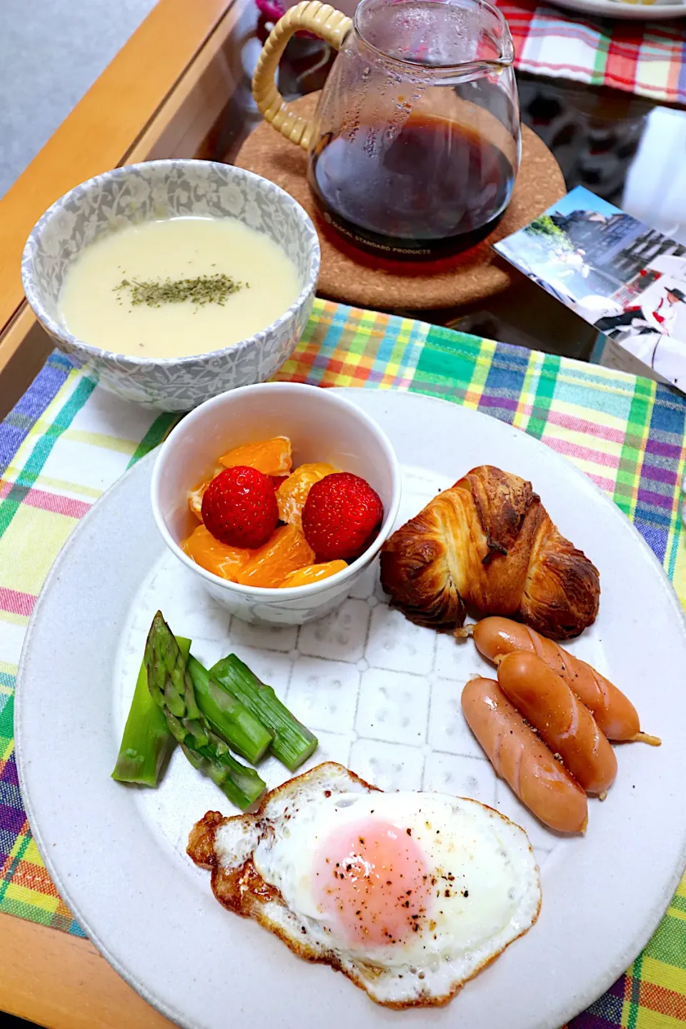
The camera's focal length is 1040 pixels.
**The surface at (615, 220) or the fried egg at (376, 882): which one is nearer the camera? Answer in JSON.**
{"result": "fried egg at (376, 882)"}

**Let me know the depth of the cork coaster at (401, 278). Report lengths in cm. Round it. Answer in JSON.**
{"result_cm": 54}

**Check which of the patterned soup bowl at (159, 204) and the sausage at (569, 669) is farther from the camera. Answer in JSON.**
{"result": "patterned soup bowl"}

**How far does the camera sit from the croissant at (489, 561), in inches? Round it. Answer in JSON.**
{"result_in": 16}

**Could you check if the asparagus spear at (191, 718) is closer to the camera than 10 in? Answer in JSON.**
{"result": false}

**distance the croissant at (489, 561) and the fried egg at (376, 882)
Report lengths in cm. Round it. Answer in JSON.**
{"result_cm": 12}

